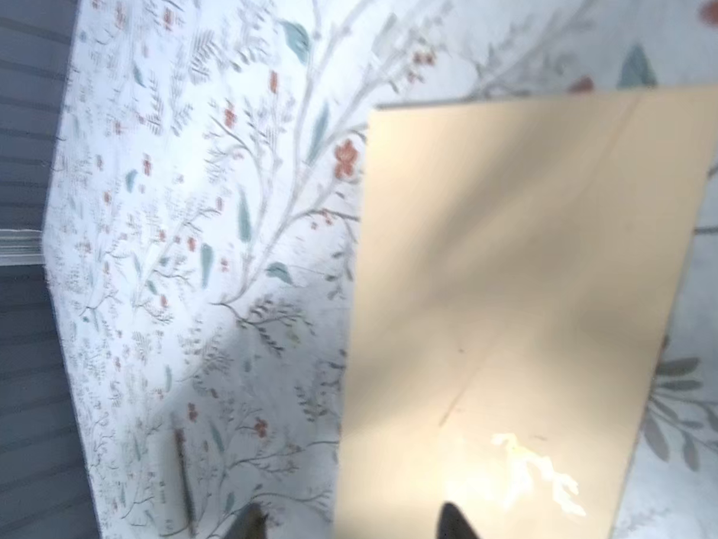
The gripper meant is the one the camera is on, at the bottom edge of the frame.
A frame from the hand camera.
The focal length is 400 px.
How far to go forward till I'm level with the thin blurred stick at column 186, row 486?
18.3 cm
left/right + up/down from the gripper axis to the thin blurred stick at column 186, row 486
14.2 cm left / 20.9 cm down
